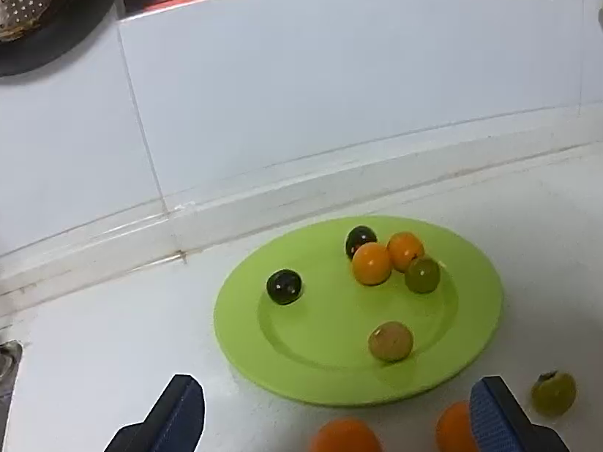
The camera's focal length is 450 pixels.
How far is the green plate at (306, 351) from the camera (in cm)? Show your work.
True span ≈ 21.1 cm
Opposite edges: (214, 326), (502, 297)
Span in the image = √((502 − 214)² + (326 − 297)²) = 289 px
Depth = focal length × true span / span in the image = 450 × 21.1 / 289 = 32.9 cm
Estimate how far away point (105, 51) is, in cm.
33.3
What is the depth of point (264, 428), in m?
0.264
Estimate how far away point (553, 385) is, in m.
0.234
